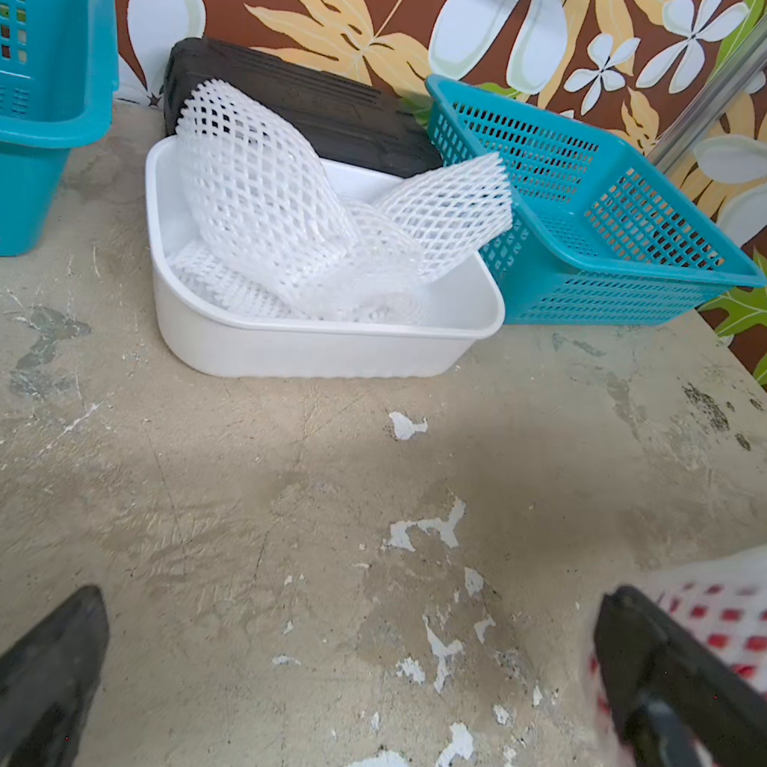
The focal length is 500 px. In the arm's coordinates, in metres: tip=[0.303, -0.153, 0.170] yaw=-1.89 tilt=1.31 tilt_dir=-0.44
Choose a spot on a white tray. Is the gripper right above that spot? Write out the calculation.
White tray: at (233, 346)
Going straight down, the gripper lands at: (193, 764)
Offset right in the picture ≈ -0.024 m (as if seen from straight overhead; perspective puts the point's pixel right of the landing spot)
Offset up in the picture ≈ 0.162 m
Picture right, in the arm's axes = (cos(yaw), sin(yaw)) = (cos(-1.89), sin(-1.89)) = (-0.314, -0.949)
Picture up, in the arm's axes = (-sin(yaw), cos(yaw)) = (0.949, -0.314)
Move = offset right · picture right + offset up · picture up = -0.024 · (-0.314, -0.949) + 0.162 · (0.949, -0.314) = (0.161, -0.028) m
Goal = tip + move = (0.303, -0.153) + (0.161, -0.028) = (0.464, -0.181) m
Length of the move = √(0.161² + (-0.028)²) = 0.163 m
Lined up (within 0.02 m)? 0.163 ≥ 0.02, so no
